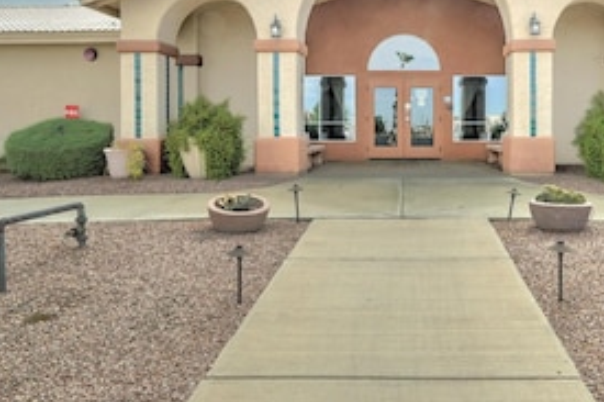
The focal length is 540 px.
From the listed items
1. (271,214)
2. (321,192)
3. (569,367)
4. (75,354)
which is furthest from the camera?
(321,192)

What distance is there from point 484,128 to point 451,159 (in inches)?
52.6

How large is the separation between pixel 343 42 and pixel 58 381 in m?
13.0

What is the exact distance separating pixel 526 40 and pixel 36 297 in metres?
10.3

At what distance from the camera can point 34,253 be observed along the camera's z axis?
7.20m

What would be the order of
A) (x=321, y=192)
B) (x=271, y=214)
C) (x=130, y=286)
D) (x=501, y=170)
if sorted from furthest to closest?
(x=501, y=170) → (x=321, y=192) → (x=271, y=214) → (x=130, y=286)

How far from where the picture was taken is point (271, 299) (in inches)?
205

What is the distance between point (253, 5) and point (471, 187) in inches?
257

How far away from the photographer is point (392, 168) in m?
13.7

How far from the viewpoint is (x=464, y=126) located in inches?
601

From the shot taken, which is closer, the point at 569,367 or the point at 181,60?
the point at 569,367

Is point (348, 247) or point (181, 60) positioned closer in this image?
point (348, 247)

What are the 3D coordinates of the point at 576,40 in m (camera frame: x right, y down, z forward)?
(7.47, -4.32, 13.16)

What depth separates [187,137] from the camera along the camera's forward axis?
487 inches

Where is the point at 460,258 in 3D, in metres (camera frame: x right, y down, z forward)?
(1.80, 0.61, 5.97)

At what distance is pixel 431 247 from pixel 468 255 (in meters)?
0.51

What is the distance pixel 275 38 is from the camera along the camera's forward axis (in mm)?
12361

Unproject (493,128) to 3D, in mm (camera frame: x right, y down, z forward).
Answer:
(5634, -2124, 14957)

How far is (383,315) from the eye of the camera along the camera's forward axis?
186 inches

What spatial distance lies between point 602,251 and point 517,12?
7349 mm

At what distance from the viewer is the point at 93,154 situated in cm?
1358

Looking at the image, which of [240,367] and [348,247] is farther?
[348,247]

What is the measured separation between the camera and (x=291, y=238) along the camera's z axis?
7230 millimetres
